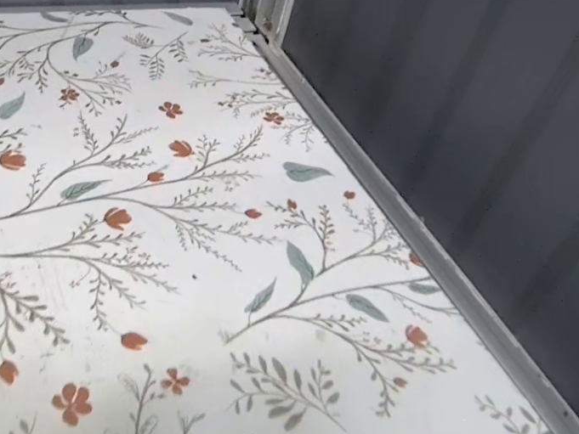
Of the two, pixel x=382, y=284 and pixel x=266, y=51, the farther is pixel x=266, y=51.
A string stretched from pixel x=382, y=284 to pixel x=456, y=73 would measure 15.0 centimetres.
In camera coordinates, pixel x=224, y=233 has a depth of 32.2 centimetres.
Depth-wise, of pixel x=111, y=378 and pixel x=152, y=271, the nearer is pixel x=111, y=378.
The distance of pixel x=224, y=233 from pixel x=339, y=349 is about 8.4 centimetres.
